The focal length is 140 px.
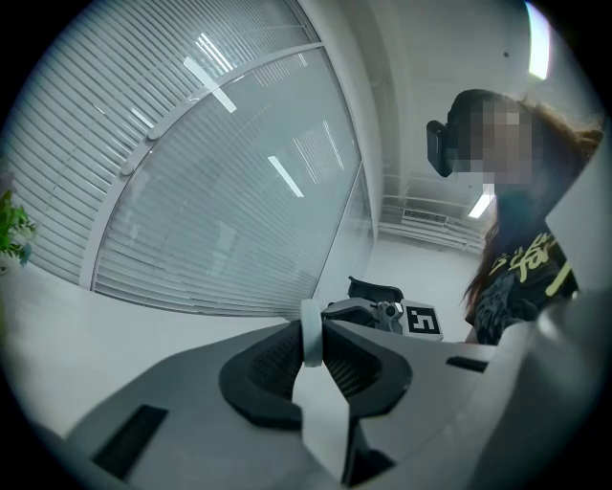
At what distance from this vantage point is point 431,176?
200.9 centimetres

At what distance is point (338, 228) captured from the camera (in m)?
1.19

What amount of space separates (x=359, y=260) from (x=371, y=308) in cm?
203.6

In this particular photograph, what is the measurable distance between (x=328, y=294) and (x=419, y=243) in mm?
2972

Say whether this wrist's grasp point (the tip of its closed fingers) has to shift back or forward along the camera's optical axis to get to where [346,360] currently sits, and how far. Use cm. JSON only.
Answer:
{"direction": "back", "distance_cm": 3.7}

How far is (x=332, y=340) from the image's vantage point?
9.0 centimetres

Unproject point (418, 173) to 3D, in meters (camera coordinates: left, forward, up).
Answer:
(-2.058, 2.105, 1.327)

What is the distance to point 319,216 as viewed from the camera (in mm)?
914

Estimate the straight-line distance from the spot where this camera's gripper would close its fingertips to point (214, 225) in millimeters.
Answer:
426

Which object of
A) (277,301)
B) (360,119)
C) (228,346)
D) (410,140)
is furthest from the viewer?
(410,140)

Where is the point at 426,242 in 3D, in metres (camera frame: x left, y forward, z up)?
(-2.868, 2.859, 0.073)

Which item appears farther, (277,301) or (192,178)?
(277,301)

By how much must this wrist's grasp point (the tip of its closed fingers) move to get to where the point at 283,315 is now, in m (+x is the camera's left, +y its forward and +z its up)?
(0.147, 0.710, -0.369)

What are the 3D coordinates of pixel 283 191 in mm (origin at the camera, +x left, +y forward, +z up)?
(101, 611, 238)

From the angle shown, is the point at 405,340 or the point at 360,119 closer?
the point at 405,340

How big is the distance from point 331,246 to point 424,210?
3.08 meters

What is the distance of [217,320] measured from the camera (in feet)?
1.32

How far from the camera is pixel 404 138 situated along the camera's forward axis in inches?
65.94

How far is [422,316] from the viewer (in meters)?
0.18

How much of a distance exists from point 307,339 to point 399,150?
2892 millimetres

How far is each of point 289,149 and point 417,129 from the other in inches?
90.08

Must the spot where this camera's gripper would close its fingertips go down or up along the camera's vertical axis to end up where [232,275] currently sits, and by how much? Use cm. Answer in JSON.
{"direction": "down", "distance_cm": 5.4}

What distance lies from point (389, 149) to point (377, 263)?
2.32m

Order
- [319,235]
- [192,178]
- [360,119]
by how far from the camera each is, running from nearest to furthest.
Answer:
[192,178]
[319,235]
[360,119]

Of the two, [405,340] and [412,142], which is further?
[412,142]

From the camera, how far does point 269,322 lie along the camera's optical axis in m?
0.60

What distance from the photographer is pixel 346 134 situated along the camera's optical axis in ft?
3.28
